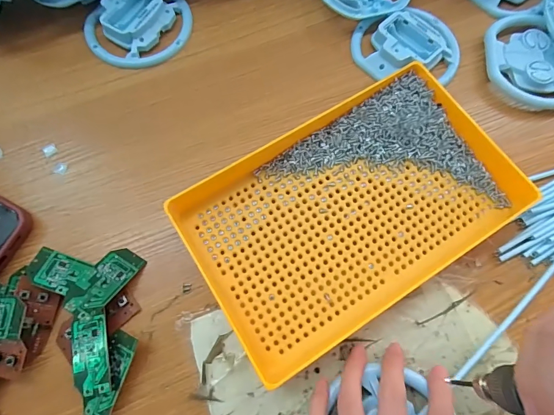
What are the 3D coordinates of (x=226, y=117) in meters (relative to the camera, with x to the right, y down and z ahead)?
(-0.047, -0.085, 0.333)

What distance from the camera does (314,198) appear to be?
294 mm

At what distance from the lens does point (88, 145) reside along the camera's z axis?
319 mm

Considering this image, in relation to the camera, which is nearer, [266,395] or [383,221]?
[266,395]

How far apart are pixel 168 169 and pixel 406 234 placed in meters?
0.210

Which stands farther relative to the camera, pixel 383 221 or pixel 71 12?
pixel 71 12

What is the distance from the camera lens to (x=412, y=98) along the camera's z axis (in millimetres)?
304

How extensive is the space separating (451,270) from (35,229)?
1.131ft

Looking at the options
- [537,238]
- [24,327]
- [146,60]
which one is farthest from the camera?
[146,60]

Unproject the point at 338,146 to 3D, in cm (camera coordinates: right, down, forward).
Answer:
(5.2, -5.2, 30.3)

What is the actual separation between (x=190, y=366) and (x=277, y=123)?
216 mm

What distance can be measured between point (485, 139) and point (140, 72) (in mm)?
314

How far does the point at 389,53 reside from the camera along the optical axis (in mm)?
333

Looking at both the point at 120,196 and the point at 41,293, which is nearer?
the point at 41,293

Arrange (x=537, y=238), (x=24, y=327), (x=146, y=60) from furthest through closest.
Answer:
(x=146, y=60) → (x=537, y=238) → (x=24, y=327)

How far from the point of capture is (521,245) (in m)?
0.293

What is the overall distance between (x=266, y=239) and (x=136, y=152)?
145 mm

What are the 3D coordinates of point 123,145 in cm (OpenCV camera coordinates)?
(-14.0, -5.7, 32.2)

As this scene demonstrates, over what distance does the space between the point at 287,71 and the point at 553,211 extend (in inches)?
10.42

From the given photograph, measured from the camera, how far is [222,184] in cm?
29.7

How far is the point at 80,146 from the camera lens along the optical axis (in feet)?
1.048

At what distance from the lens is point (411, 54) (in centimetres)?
33.1

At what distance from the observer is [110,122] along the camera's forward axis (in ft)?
1.076
